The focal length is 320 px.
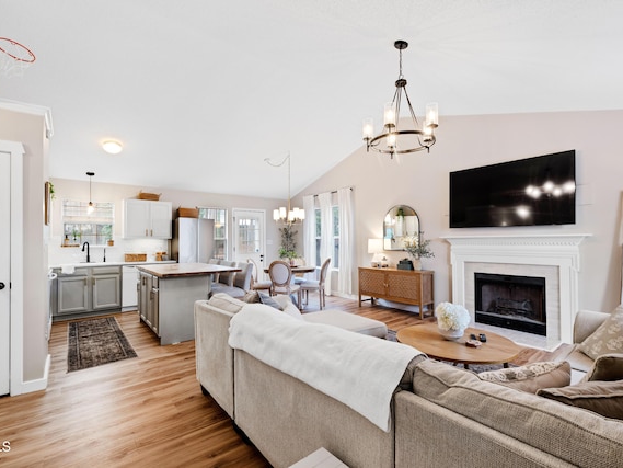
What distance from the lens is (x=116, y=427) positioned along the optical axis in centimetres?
217

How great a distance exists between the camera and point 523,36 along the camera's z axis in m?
2.54

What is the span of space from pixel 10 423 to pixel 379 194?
544 cm

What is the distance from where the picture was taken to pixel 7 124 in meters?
2.72

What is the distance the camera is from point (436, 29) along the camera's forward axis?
268 centimetres

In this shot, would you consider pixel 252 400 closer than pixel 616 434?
No

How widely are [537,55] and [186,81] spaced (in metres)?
3.62

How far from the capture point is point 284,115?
186 inches

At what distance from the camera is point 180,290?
12.9 ft

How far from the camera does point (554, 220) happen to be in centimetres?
382

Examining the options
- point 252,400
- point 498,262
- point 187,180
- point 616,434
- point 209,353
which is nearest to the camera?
point 616,434

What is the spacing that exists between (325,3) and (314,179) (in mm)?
4991

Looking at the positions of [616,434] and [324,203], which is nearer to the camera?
[616,434]

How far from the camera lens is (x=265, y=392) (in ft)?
5.51

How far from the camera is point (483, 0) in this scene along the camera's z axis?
221 centimetres

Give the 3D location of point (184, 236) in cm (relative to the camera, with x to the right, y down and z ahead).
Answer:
(-250, 4, 637)

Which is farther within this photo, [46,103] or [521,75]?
[46,103]

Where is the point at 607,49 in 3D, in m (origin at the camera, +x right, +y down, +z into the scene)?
(2.40, -1.49, 2.45)

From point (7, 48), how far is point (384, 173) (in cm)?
507

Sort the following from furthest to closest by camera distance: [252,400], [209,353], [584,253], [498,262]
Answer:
[498,262]
[584,253]
[209,353]
[252,400]

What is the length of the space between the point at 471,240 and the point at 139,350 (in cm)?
459

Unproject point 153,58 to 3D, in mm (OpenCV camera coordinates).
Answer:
(-1602, -1790, 3303)

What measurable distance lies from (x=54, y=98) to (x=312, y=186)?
4924 mm
